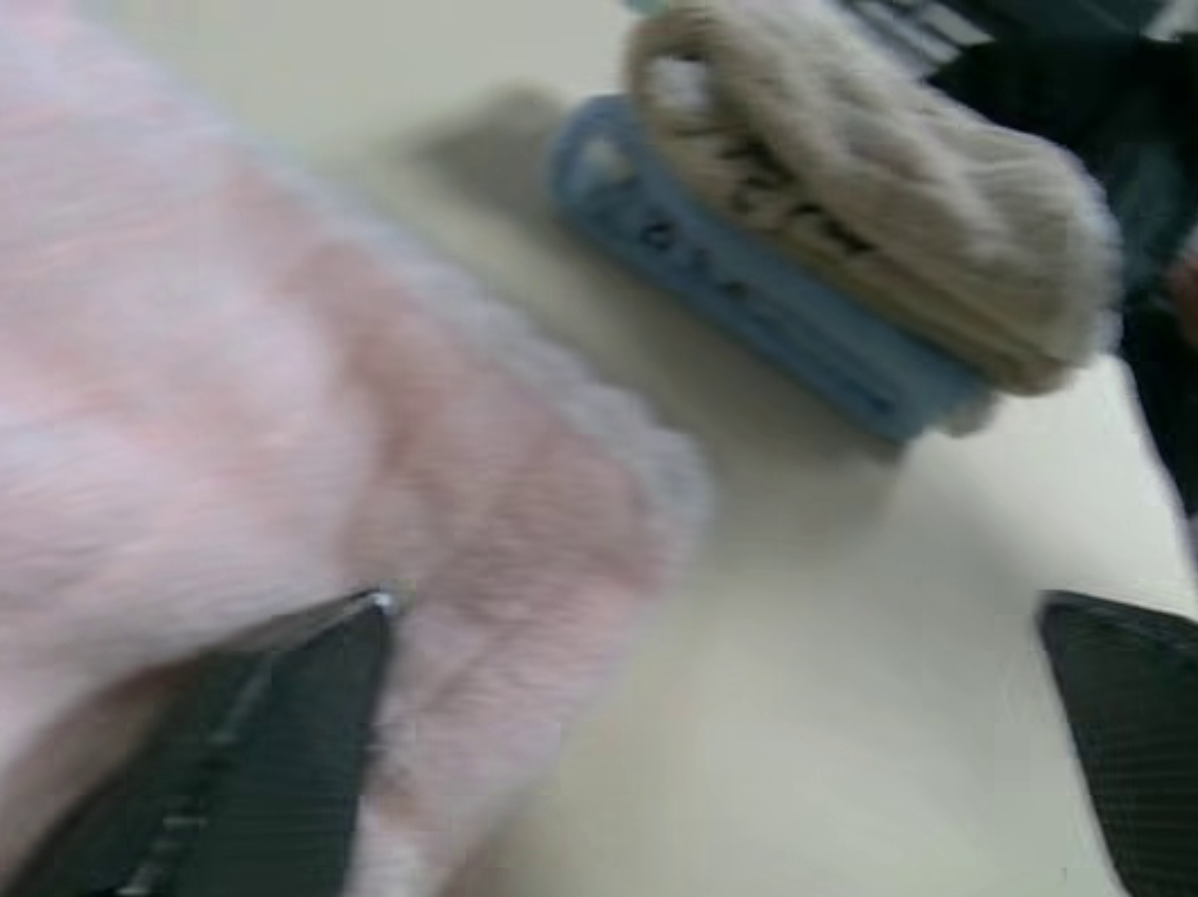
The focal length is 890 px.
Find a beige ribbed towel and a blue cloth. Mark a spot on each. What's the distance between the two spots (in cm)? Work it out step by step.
Beige ribbed towel: at (966, 227), depth ≈ 22.9 cm
Blue cloth: at (875, 371), depth ≈ 27.8 cm
Difference in the image plane ≈ 3.0 cm
Depth difference = 27.8 - 22.9 = 4.9 cm
Straight-line distance = √(difference in the image plane² + depth difference²) = √(3.0² + 4.9²) = 5.7 cm
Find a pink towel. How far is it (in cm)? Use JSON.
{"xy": [107, 514], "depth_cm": 7.9}
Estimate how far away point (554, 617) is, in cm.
11.4
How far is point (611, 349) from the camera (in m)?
0.241
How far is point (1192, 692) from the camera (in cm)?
7.4
